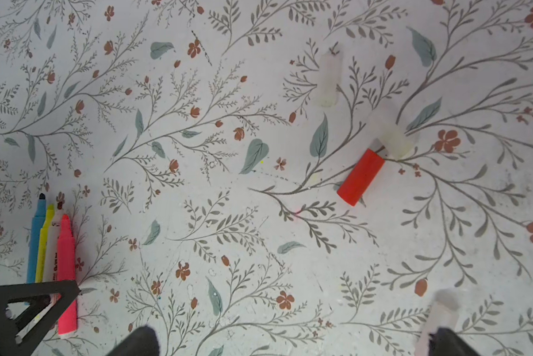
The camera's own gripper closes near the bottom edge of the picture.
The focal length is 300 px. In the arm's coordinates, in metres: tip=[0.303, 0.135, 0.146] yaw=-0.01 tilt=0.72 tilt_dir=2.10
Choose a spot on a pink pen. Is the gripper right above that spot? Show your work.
Pink pen: at (69, 324)
Spot straight below the gripper: (367, 274)
Error right in the picture ≈ -0.311 m
Error up in the picture ≈ -0.065 m
Picture right, in the arm's axes = (cos(yaw), sin(yaw)) = (cos(-0.01), sin(-0.01)) = (1.000, -0.010)
Picture up, in the arm's axes = (-sin(yaw), cos(yaw)) = (0.010, 1.000)
Move = error right · picture right + error up · picture up = -0.311 · (1.000, -0.010) + (-0.065) · (0.010, 1.000) = (-0.312, -0.062) m
Target = tip + move = (0.303, 0.135) + (-0.312, -0.062) = (-0.009, 0.073) m
Distance to move = √((-0.312)² + (-0.062)²) = 0.318 m
Lined up (within 0.02 m)? 0.318 ≥ 0.02, so no
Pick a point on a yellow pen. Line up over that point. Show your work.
Yellow pen: at (51, 209)
Spot straight below the gripper: (367, 274)
Error right in the picture ≈ -0.358 m
Error up in the picture ≈ 0.048 m
Picture right, in the arm's axes = (cos(yaw), sin(yaw)) = (cos(-0.01), sin(-0.01)) = (1.000, -0.010)
Picture up, in the arm's axes = (-sin(yaw), cos(yaw)) = (0.010, 1.000)
Move = error right · picture right + error up · picture up = -0.358 · (1.000, -0.010) + 0.048 · (0.010, 1.000) = (-0.358, 0.052) m
Target = tip + move = (0.303, 0.135) + (-0.358, 0.052) = (-0.055, 0.187) m
Distance to move = √((-0.358)² + 0.052²) = 0.362 m
Already lined up (within 0.02 m)? 0.362 ≥ 0.02, so no
